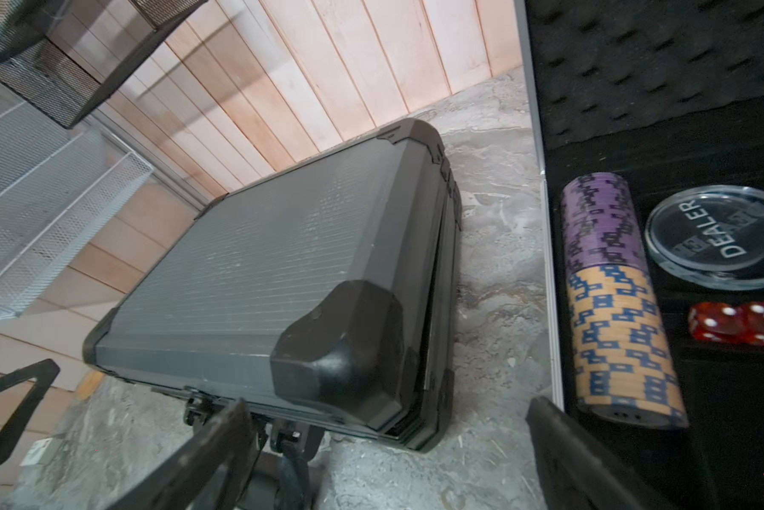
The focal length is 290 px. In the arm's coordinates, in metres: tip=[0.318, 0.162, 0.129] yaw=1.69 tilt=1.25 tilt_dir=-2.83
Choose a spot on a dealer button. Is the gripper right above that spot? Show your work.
Dealer button: pixel (725, 235)
Spot straight below the gripper: (490, 468)
Gap right in the picture ≈ 0.156 m
Gap up in the picture ≈ 0.088 m
Picture right, in the arm's axes = (cos(yaw), sin(yaw)) = (cos(1.69), sin(1.69)) = (-0.119, 0.993)
Picture up, in the arm's axes = (-sin(yaw), cos(yaw)) = (-0.993, -0.119)
Move = gap right * picture right + gap up * picture up = 0.156 * (-0.119, 0.993) + 0.088 * (-0.993, -0.119) = (-0.106, 0.144) m
Goal = tip + move = (0.318, 0.162) + (-0.106, 0.144) = (0.212, 0.306) m
Distance to move = sqrt((-0.106)^2 + 0.144^2) = 0.179 m
Lined up (within 0.02 m)? 0.179 >= 0.02, so no
